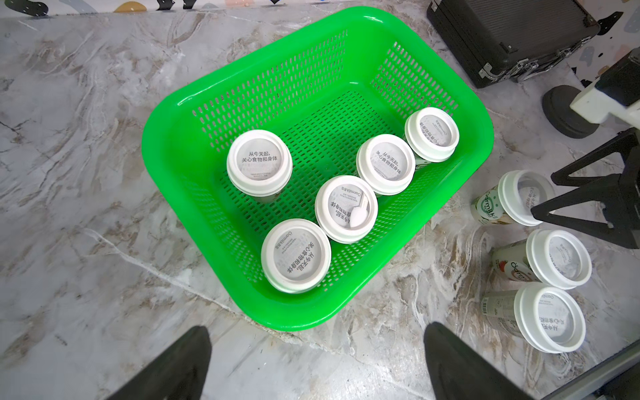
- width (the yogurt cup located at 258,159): 7.0 centimetres.
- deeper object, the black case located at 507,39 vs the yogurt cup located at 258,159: The black case.
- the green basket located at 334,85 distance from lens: 37.9 centimetres.
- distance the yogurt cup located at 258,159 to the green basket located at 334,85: 21.5 centimetres.
